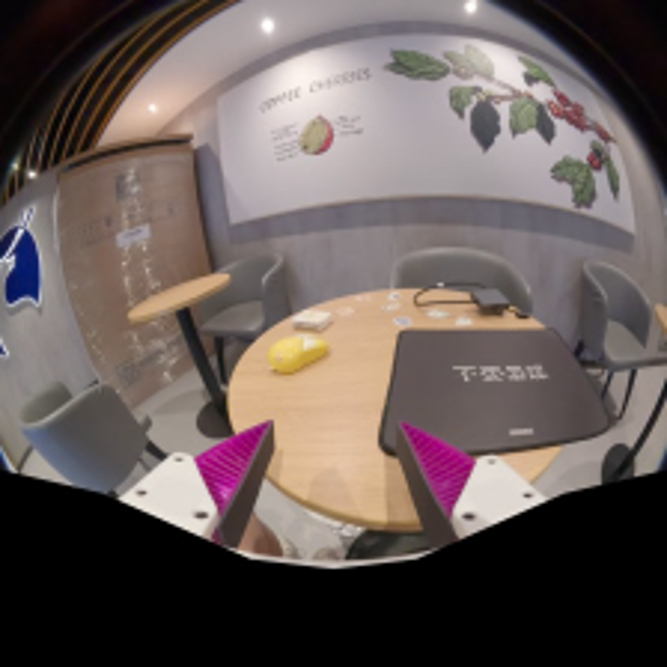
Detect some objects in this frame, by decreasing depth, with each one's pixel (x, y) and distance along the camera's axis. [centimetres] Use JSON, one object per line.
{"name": "gray chair", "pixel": [254, 299], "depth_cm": 195.6}
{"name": "gray chair", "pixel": [430, 266], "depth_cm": 116.3}
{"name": "small round wooden table", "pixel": [177, 299], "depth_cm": 93.0}
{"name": "black power adapter", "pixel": [489, 302], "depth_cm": 42.7}
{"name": "yellow computer mouse", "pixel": [296, 352], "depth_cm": 37.2}
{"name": "small round wooden table", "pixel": [326, 415], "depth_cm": 28.7}
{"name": "black mat", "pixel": [474, 391], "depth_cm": 27.0}

